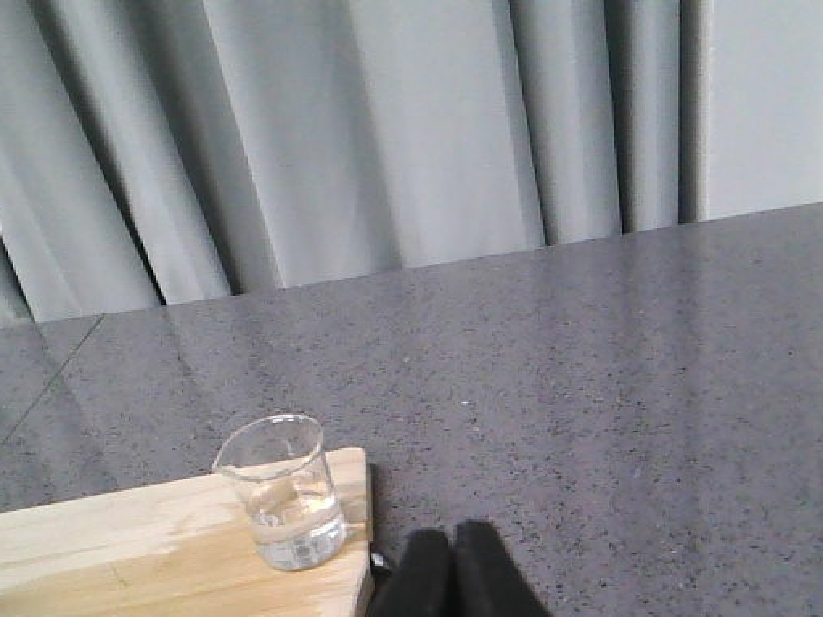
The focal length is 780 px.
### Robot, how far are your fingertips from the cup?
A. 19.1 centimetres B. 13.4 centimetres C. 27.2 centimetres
C.

